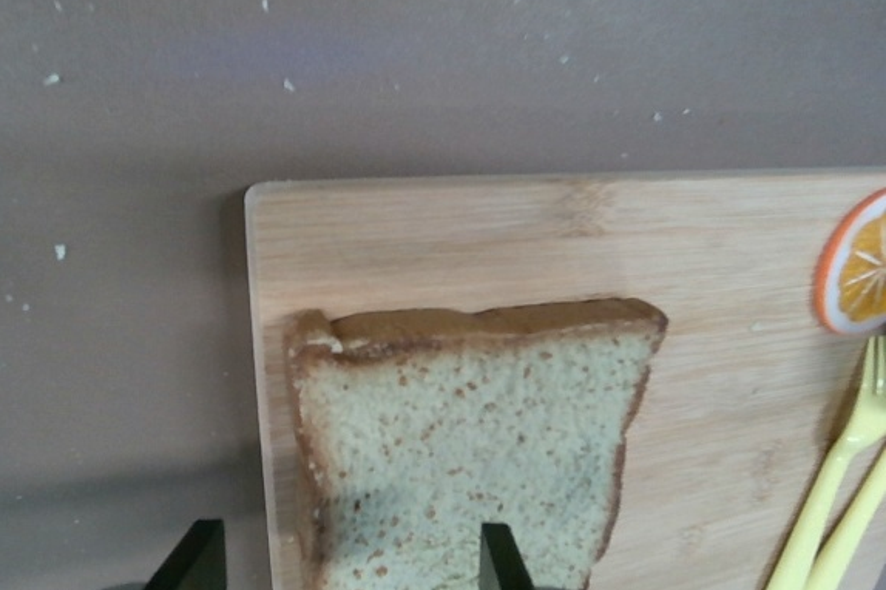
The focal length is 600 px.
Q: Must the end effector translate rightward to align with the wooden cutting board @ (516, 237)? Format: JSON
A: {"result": true}
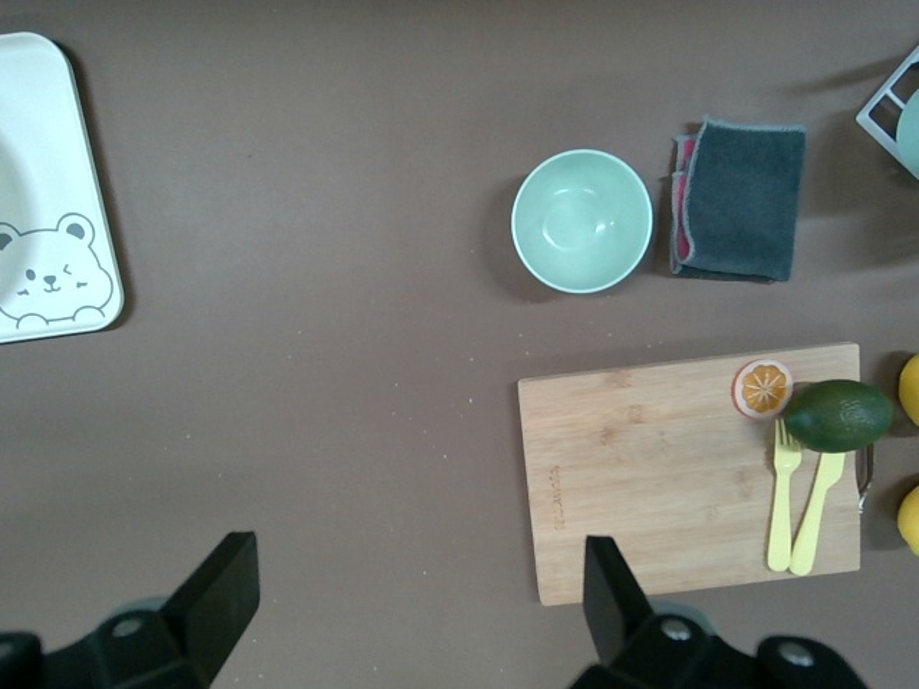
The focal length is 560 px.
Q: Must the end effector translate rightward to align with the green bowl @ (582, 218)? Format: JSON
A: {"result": true}
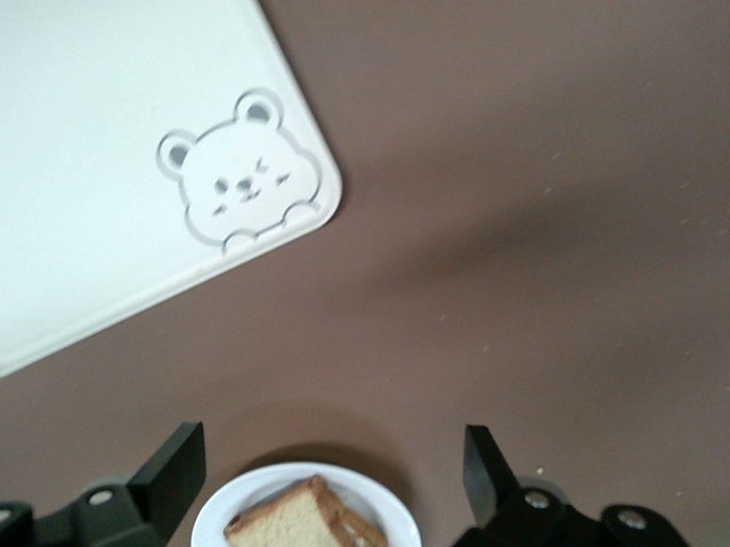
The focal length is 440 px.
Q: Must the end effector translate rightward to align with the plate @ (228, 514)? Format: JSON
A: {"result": false}
